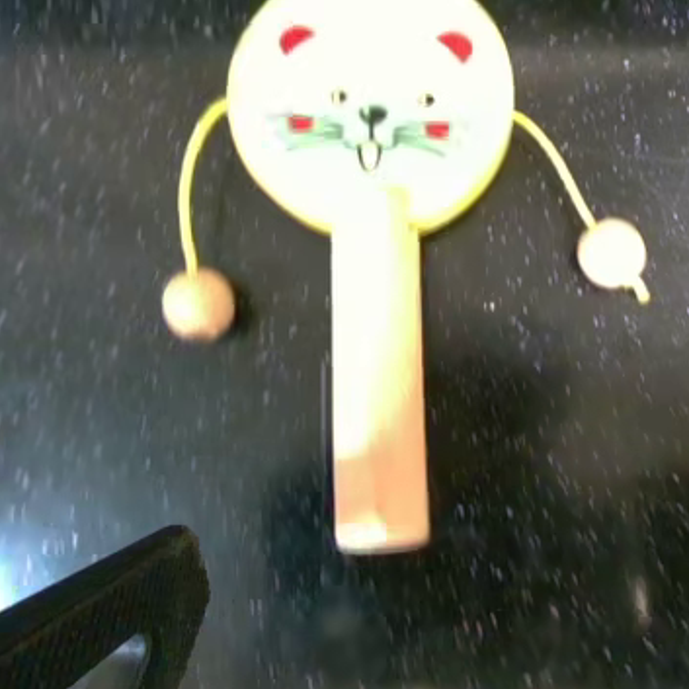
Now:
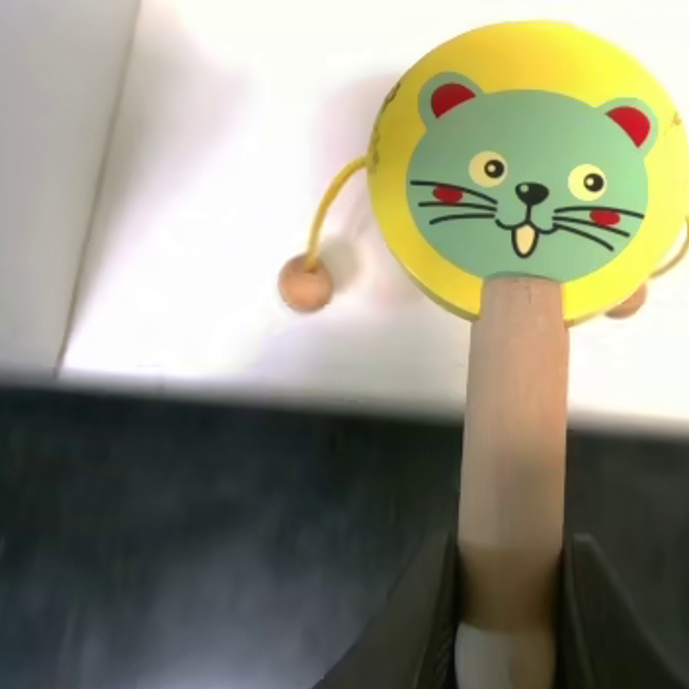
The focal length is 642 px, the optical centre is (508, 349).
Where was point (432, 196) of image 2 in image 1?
moved
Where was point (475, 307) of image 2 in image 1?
moved
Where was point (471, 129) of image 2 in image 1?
moved
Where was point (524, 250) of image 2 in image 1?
moved
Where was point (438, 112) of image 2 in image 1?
moved
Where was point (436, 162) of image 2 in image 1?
moved
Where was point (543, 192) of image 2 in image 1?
moved
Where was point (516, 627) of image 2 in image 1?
moved
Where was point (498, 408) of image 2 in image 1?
moved
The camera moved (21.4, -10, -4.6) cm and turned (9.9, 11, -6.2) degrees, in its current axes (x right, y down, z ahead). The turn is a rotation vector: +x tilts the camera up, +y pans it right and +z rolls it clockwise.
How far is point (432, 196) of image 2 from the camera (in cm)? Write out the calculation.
In image 1: it moved, so can't triangulate
Depth by eye ≈ 10.7 cm
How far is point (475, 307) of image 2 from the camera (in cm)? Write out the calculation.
In image 1: it moved, so can't triangulate
Depth by eye ≈ 10.4 cm
